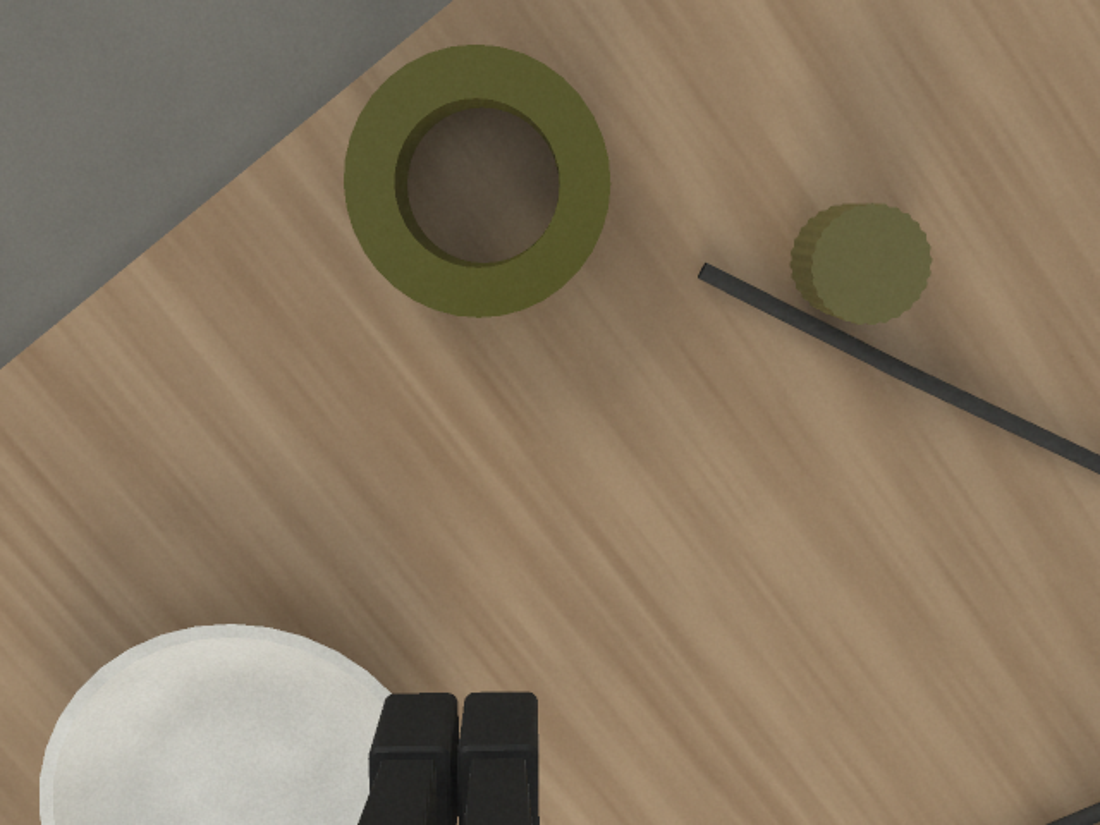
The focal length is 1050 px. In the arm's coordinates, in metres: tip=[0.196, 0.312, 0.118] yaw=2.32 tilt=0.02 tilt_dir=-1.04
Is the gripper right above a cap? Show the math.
Cap: pixel (861, 262)
Spot straight below the gripper: (497, 532)
Gap right in the picture ≈ 0.074 m
Gap up in the picture ≈ 0.060 m
Picture right, in the arm's axes = (cos(yaw), sin(yaw)) = (cos(2.32), sin(2.32)) = (-0.681, 0.732)
Picture up, in the arm's axes = (-sin(yaw), cos(yaw)) = (-0.732, -0.681)
Move = gap right * picture right + gap up * picture up = 0.074 * (-0.681, 0.732) + 0.060 * (-0.732, -0.681) = (-0.094, 0.013) m
Target = tip + move = (0.196, 0.312) + (-0.094, 0.013) = (0.102, 0.325) m
Distance to move = sqrt((-0.094)^2 + 0.013^2) = 0.095 m
Lined up (within 0.02 m)? 0.095 >= 0.02, so no
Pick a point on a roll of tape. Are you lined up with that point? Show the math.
Roll of tape: pixel (399, 140)
Spot straight below the gripper: (497, 532)
Gap right in the picture ≈ -0.016 m
Gap up in the picture ≈ 0.084 m
Picture right, in the arm's axes = (cos(yaw), sin(yaw)) = (cos(2.32), sin(2.32)) = (-0.681, 0.732)
Picture up, in the arm's axes = (-sin(yaw), cos(yaw)) = (-0.732, -0.681)
Move = gap right * picture right + gap up * picture up = -0.016 * (-0.681, 0.732) + 0.084 * (-0.732, -0.681) = (-0.051, -0.069) m
Target = tip + move = (0.196, 0.312) + (-0.051, -0.069) = (0.145, 0.243) m
Distance to move = sqrt((-0.051)^2 + (-0.069)^2) = 0.086 m
Lined up (within 0.02 m)? 0.086 >= 0.02, so no
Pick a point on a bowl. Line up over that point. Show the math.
Bowl: pixel (215, 734)
Spot straight below the gripper: (497, 532)
Gap right in the picture ≈ -0.065 m
Gap up in the picture ≈ -0.048 m
Picture right, in the arm's axes = (cos(yaw), sin(yaw)) = (cos(2.32), sin(2.32)) = (-0.681, 0.732)
Picture up, in the arm's axes = (-sin(yaw), cos(yaw)) = (-0.732, -0.681)
Move = gap right * picture right + gap up * picture up = -0.065 * (-0.681, 0.732) + (-0.048) * (-0.732, -0.681) = (0.079, -0.015) m
Target = tip + move = (0.196, 0.312) + (0.079, -0.015) = (0.275, 0.297) m
Distance to move = sqrt(0.079^2 + (-0.015)^2) = 0.080 m
Lined up before the move (within 0.02 m)? 0.080 >= 0.02, so no
